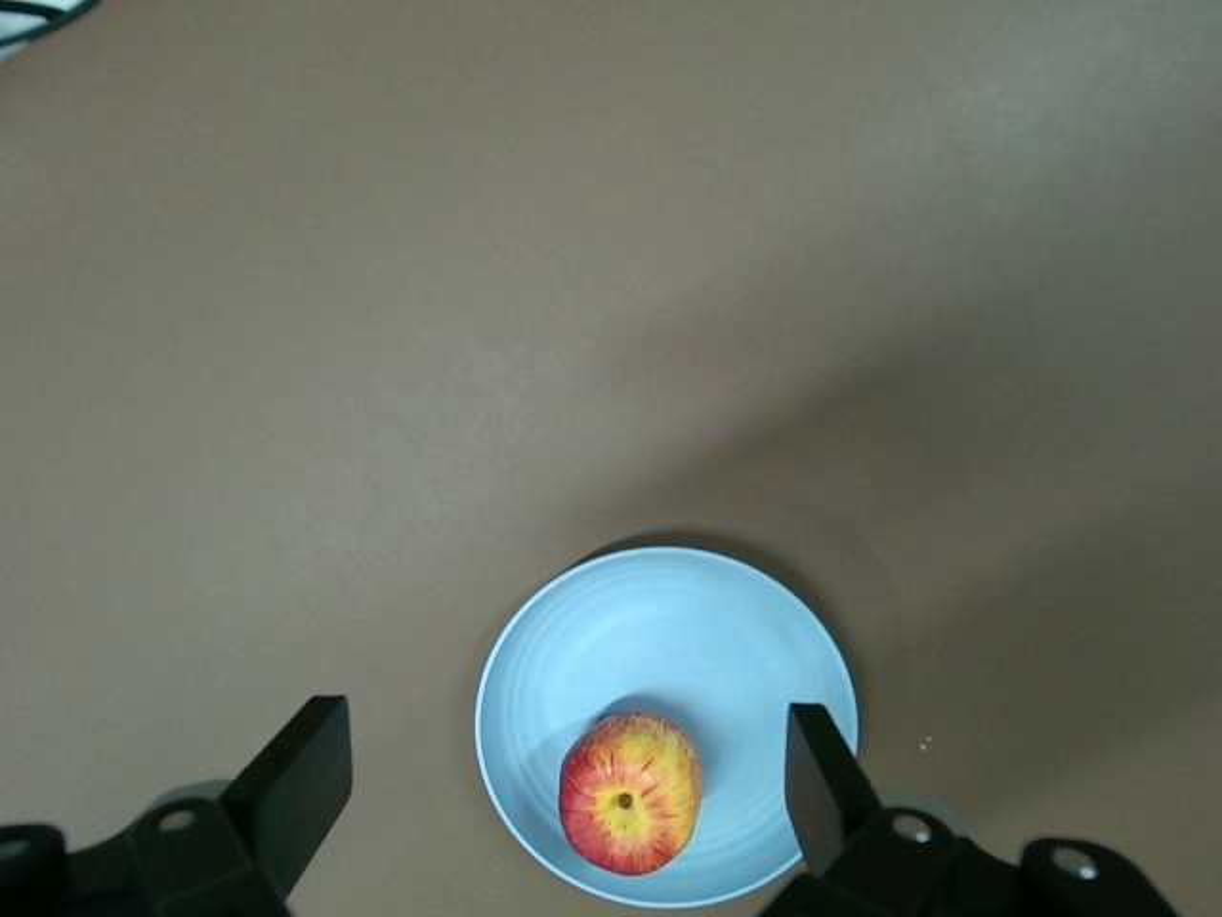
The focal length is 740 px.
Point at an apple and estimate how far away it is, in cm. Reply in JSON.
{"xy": [631, 774], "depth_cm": 34.9}
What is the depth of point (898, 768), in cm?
40.6
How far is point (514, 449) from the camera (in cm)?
39.6
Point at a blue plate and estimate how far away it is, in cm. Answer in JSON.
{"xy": [684, 635], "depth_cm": 39.7}
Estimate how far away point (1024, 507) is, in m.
0.385
